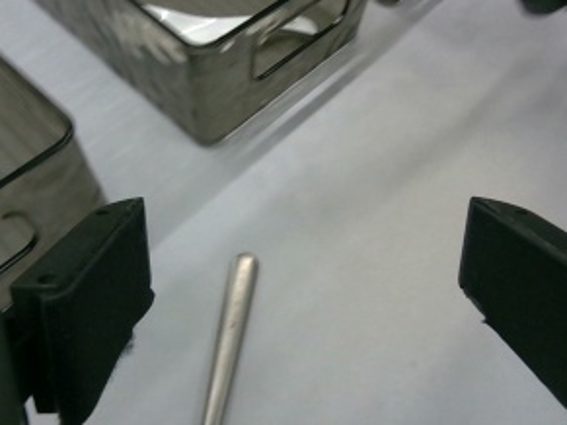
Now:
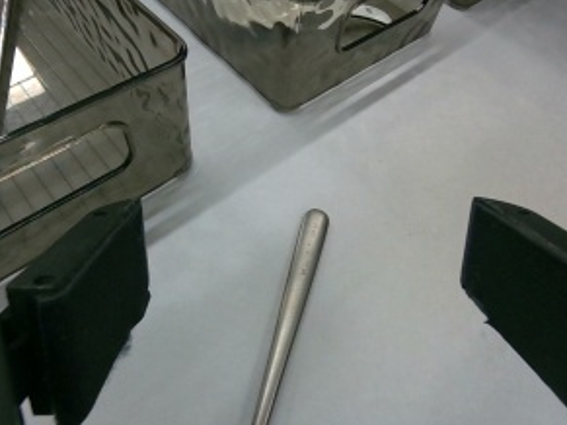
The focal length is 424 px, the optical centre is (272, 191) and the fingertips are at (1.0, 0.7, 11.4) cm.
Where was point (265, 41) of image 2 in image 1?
[174, 80]
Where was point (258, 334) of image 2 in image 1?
[191, 396]
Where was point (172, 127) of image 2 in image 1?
[76, 199]
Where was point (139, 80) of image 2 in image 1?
[27, 170]
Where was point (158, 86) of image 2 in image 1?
[50, 170]
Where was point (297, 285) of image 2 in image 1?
[226, 341]
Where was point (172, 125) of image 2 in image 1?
[75, 197]
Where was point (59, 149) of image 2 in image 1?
out of view
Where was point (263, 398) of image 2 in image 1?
out of view
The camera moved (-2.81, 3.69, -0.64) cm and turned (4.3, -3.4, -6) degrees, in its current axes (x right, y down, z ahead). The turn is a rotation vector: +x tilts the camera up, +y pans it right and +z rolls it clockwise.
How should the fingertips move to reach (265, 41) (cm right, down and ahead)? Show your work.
In image 1: (174, 80)
Lens distortion: small
With the camera's turn undone = (174, 80) rotated by (-4.3, 3.4, 6) degrees = (212, 106)
Shift in y = 106 - 41 = 65 px
Pixels from centre = 106 - 191 = -85 px
Depth = (focal length * move down - pixels from centre * move ahead) / shift = (424 * 3.69 - (-85) * (-0.64)) / 65 = (1564.56 - 54.4) / 65 = 1510.16 / 65 = 23.2 cm
Right of the camera = (x - centre x) * depth / focal length = (265 - 272) * 23.2 / 424 = -0.4 cm
Down from the camera = (y - centre y) * depth / focal length = (41 - 191) * 23.2 / 424 = -8.2 cm
Offset = (right, down, depth) - fingertips = (-0.4, -8.2, 23.2) - (1.0, 0.7, 11.4) = (-1.4, -8.9, 11.8) cm
Would the fingertips close on that exact spot? no
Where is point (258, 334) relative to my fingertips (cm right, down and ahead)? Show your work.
In image 1: (191, 396)
Lens distortion: small
With the camera's turn undone = (191, 396) rotated by (-4.3, 3.4, 6) degrees = (191, 425)
Shift in y = 425 - 334 = 91 px
Pixels from centre = 425 - 191 = 234 px
Depth = (focal length * move down - pixels from centre * move ahead) / shift = (424 * 3.69 - 234 * (-0.64)) / 91 = (1564.56 - (-149.76)) / 91 = 1714.32 / 91 = 18.8 cm
Right of the camera = (x - centre x) * depth / focal length = (258 - 272) * 18.8 / 424 = -0.6 cm
Down from the camera = (y - centre y) * depth / focal length = (334 - 191) * 18.8 / 424 = 6.3 cm
Offset = (right, down, depth) - fingertips = (-0.6, 6.3, 18.8) - (1.0, 0.7, 11.4) = (-1.6, 5.6, 7.4) cm
Would the fingertips close on that exact spot? no
